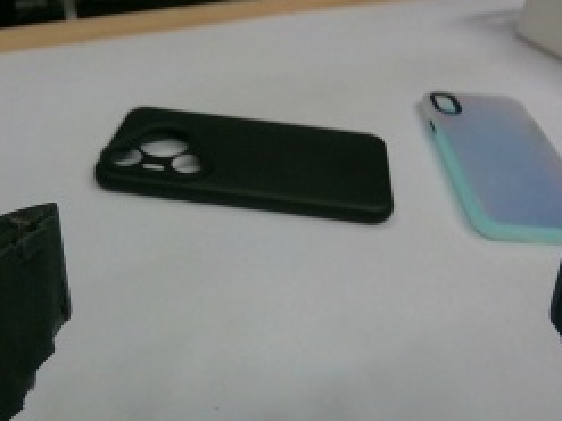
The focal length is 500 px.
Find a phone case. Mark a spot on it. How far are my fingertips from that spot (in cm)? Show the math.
Where the fingertips would meet: pixel (306, 240), depth ≈ 11.4 cm
Phone case: pixel (237, 162), depth ≈ 28.1 cm
Forward = object depth - fingertip depth = 28.1 - 11.4 = 16.7 cm
Right of the fingertips ≈ -2.5 cm
Down from the fingertips ≈ -3.3 cm
Distance = sqrt(forward^2 + right^2 + down^2) = sqrt(16.7^2 + (-2.5)^2 + (-3.3)^2) = 17.2 cm
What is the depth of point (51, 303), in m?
0.081
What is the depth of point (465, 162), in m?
0.315
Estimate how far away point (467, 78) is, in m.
0.405
